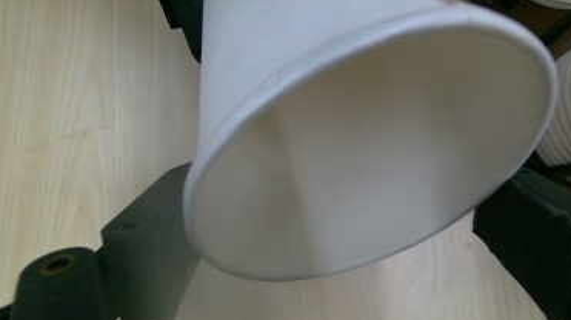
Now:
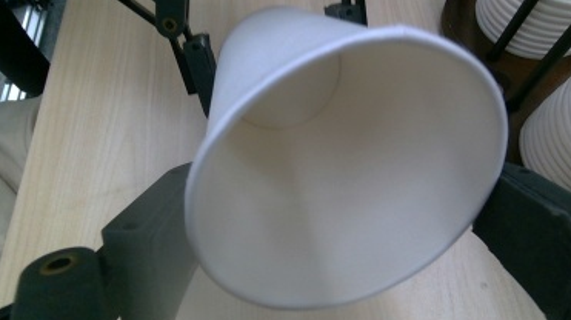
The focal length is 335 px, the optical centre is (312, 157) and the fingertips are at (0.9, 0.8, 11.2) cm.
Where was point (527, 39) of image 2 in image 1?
out of view
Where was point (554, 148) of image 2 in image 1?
[564, 113]
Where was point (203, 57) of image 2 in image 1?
out of view
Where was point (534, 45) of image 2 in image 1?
out of view
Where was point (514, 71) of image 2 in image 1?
[533, 22]
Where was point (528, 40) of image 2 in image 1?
out of view
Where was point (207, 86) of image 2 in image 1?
[193, 23]
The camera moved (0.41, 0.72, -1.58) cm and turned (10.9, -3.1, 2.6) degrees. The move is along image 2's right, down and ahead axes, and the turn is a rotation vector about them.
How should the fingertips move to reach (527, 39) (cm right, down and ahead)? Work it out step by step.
Same point in image 1: out of view, so can't triangulate
Depth by eye ≈ 20.3 cm
Right of the camera ≈ 13.1 cm
Down from the camera ≈ -7.3 cm
Offset = (right, down, depth) − fingertips = (13.1, -7.3, 20.3) − (0.9, 0.8, 11.2) = (12.2, -8.1, 9.1) cm
Between the fingers? no
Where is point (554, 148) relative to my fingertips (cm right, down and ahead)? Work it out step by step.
Same point in image 1: (564, 113)
Lens distortion: small
With the camera's turn undone = (564, 113) rotated by (-10.9, 3.1, -2.6) degrees = (590, 164)
Parallax in x = 590 − 554 = 36 px
Pixels from centre = 590 − 312 = 278 px
Depth = (focal length × move right − pixels from centre × move ahead) ÷ parallax = (335 × 0.41 − 278 × (-1.58)) ÷ 36 = (137.35 − (-439.24)) ÷ 36 = 576.59 ÷ 36 = 16.0 cm
Right of the camera = (x − centre x) × depth ÷ focal length = (554 − 312) × 16.0 ÷ 335 = 11.6 cm
Down from the camera = (y − centre y) × depth ÷ focal length = (148 − 157) × 16.0 ÷ 335 = -0.4 cm
Offset = (right, down, depth) − fingertips = (11.6, -0.4, 16.0) − (0.9, 0.8, 11.2) = (10.7, -1.2, 4.8) cm
Between the fingers? no
